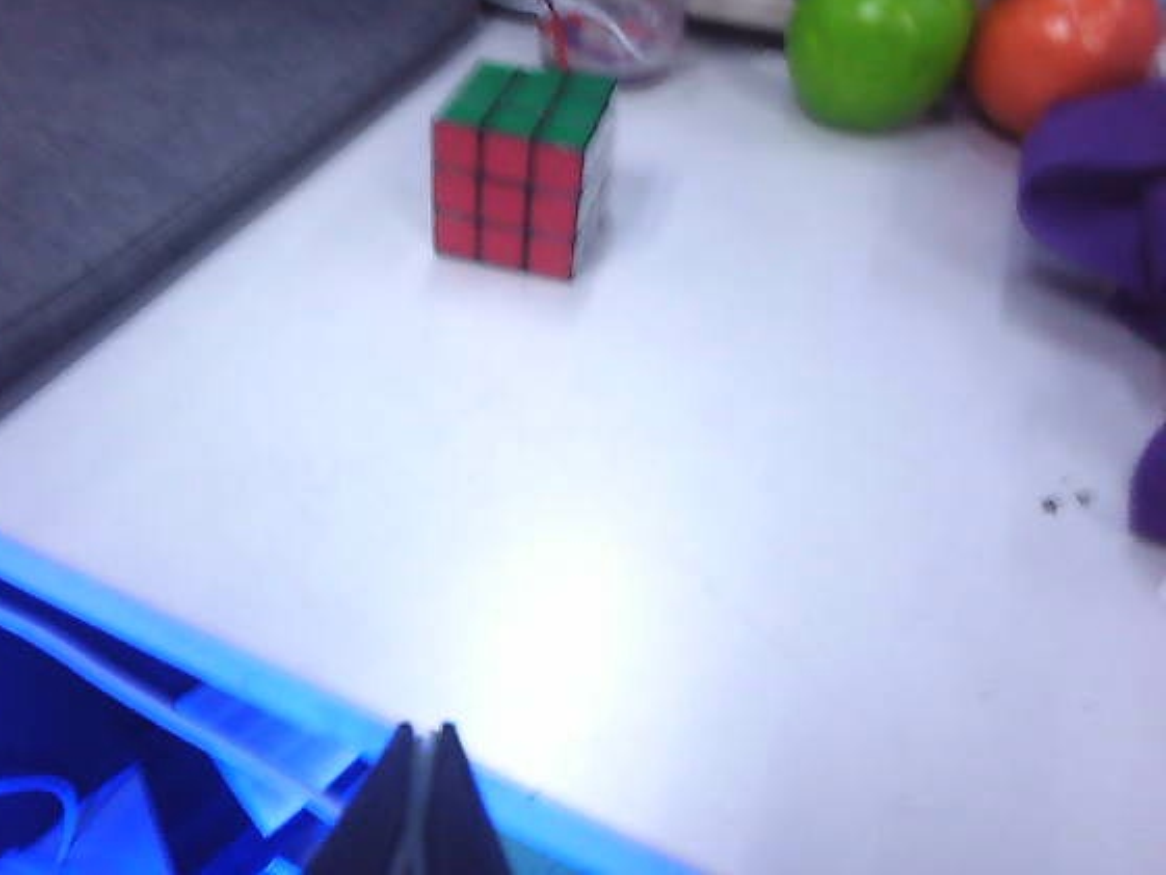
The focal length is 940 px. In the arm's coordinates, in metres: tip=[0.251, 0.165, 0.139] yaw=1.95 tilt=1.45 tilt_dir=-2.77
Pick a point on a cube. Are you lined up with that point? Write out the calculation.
Cube: pixel (522, 169)
Spot straight below the gripper: below the image
Offset right in the image: about 0.009 m
Offset up in the image: about 0.254 m
Image right, in the arm's axes = (cos(yaw), sin(yaw)) = (cos(1.95), sin(1.95)) = (-0.370, 0.929)
Image up, in the arm's axes = (-sin(yaw), cos(yaw)) = (-0.929, -0.370)
Move = offset right * image right + offset up * image up = 0.009 * (-0.370, 0.929) + 0.254 * (-0.929, -0.370) = (-0.239, -0.086) m
New position = tip + move = (0.251, 0.165) + (-0.239, -0.086) = (0.012, 0.079) m
Distance to move = sqrt((-0.239)^2 + (-0.086)^2) = 0.254 m
Lined up (within 0.02 m)? 0.254 >= 0.02, so no
